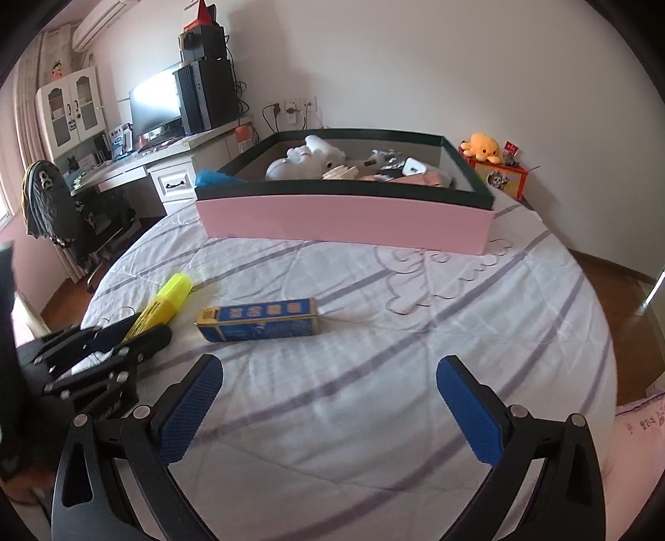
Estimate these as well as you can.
pixel (x=289, y=433) depth (from camera): 4.5in
pixel (x=271, y=229) depth (from camera): 9.1in
pixel (x=395, y=137) depth (from camera): 13.4in
